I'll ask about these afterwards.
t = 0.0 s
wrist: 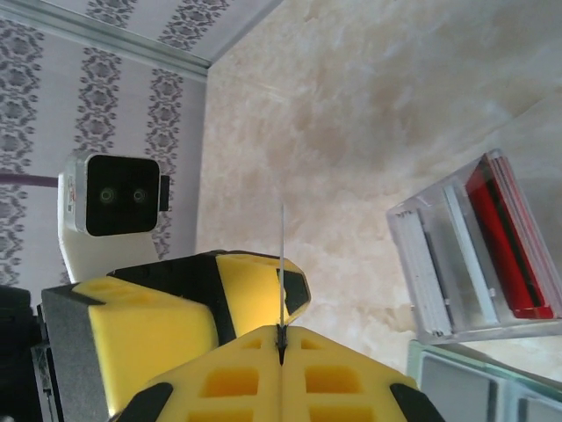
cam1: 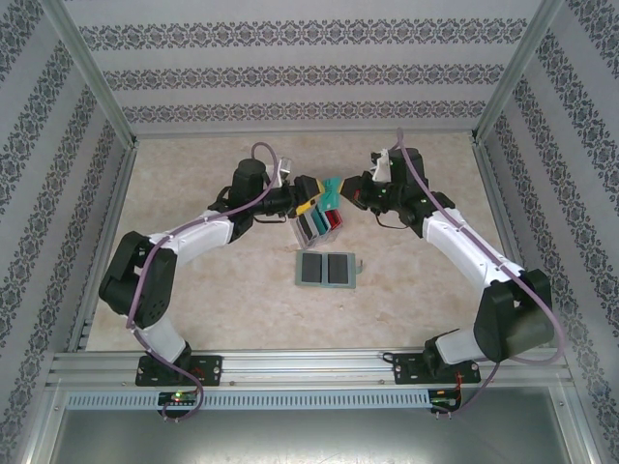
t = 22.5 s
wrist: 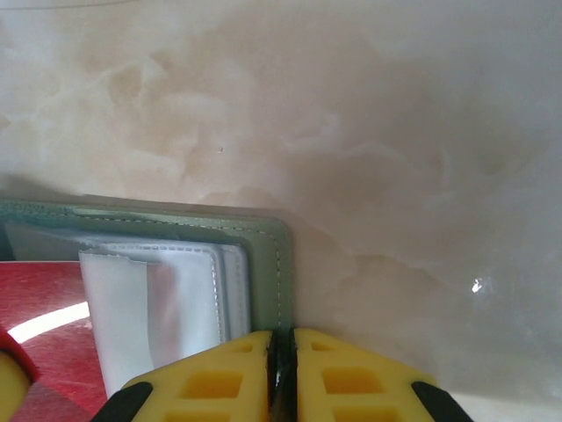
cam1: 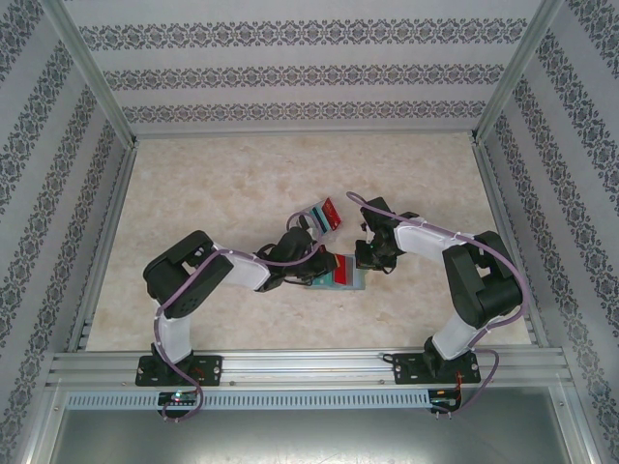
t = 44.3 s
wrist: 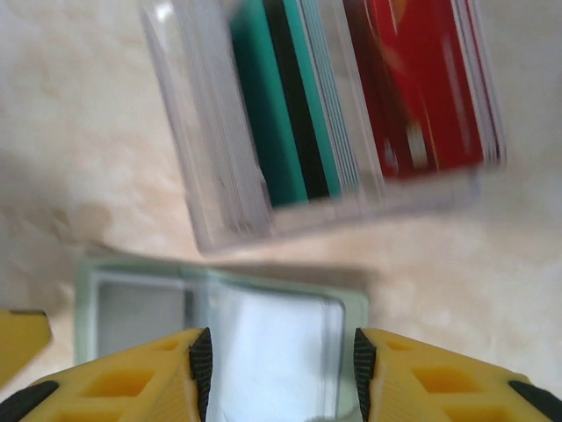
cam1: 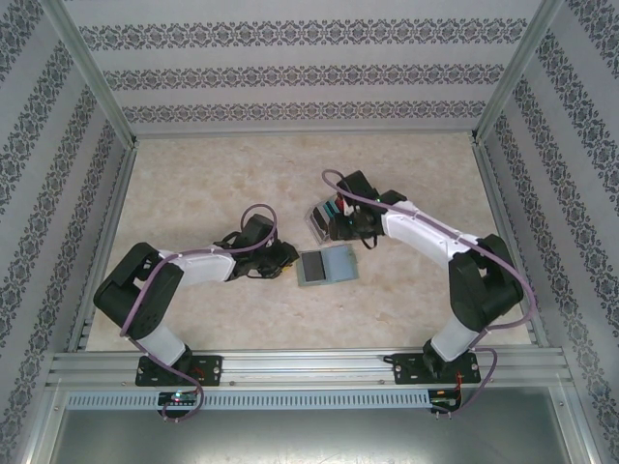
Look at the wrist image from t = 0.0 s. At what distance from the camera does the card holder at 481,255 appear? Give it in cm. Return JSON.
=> {"value_cm": 20.1}
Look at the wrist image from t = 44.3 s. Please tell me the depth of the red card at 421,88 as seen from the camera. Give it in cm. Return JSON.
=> {"value_cm": 10.2}
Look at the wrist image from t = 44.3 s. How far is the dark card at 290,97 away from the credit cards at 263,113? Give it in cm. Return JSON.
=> {"value_cm": 1.5}
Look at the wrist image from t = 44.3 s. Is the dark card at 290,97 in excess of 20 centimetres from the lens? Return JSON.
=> {"value": false}
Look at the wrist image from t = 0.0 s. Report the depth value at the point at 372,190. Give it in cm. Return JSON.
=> {"value_cm": 35.0}
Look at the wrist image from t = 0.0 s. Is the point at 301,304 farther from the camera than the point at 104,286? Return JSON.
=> {"value": true}
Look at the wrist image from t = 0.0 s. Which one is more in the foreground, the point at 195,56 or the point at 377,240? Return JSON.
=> {"value": "point at 377,240"}
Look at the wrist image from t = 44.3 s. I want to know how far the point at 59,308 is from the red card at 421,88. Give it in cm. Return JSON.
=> {"value_cm": 22.3}
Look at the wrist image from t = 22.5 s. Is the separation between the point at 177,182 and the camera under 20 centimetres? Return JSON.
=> {"value": true}
